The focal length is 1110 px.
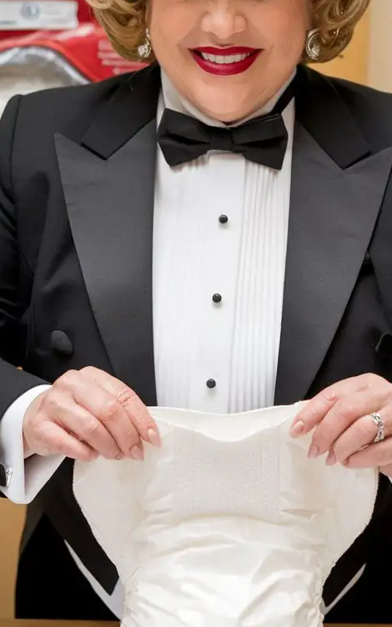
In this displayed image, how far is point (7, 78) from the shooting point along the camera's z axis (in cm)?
208

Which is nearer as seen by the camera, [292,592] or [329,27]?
[292,592]

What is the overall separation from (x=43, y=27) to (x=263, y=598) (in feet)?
4.22

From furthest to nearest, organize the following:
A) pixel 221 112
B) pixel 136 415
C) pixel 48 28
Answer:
pixel 48 28 > pixel 221 112 > pixel 136 415

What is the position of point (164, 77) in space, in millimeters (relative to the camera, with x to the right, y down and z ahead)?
(-41, -313, 1460)

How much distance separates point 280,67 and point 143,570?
2.02 feet

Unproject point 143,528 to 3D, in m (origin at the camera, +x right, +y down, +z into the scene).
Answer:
(-0.06, 0.23, 1.19)

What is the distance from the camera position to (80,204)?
4.53 ft

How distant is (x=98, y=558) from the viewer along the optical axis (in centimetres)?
140

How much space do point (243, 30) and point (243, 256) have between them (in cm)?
27

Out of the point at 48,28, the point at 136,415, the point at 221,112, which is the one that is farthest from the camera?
the point at 48,28

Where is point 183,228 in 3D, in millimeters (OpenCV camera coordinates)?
(-15, -105, 1376)

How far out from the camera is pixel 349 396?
1138mm

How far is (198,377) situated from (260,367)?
0.24ft

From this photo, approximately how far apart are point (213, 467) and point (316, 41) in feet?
1.99

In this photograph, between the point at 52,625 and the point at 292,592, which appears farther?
the point at 52,625

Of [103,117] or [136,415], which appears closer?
[136,415]

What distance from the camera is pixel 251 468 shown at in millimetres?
1169

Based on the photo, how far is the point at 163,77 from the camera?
1465mm

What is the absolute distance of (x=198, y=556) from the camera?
1.16 m

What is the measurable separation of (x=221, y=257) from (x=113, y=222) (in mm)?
141

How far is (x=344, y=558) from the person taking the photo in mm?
1420

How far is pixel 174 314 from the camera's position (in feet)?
4.39
